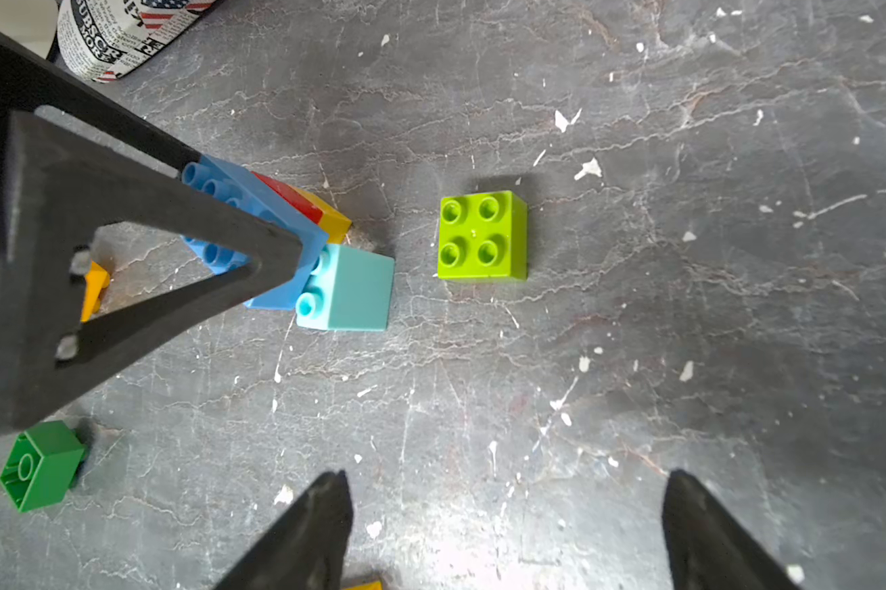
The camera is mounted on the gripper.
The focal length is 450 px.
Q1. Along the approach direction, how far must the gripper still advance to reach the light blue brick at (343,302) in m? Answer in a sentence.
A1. Projected onto the approach axis, the distance from the fingertips to the light blue brick at (343,302) comes to 0.090 m.

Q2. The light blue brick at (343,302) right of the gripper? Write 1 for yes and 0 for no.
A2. 0

